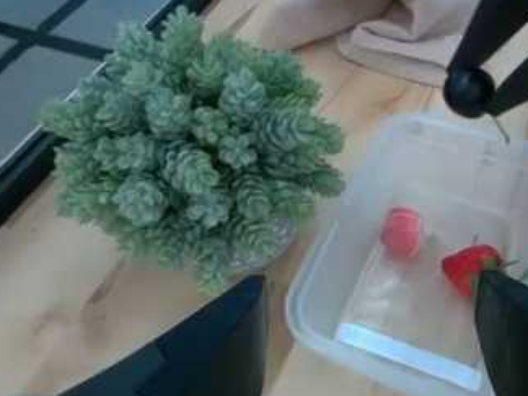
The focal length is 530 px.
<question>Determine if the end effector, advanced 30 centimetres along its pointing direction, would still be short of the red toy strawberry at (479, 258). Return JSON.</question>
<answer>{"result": false}</answer>
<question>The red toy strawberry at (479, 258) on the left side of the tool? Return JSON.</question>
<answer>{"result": false}</answer>
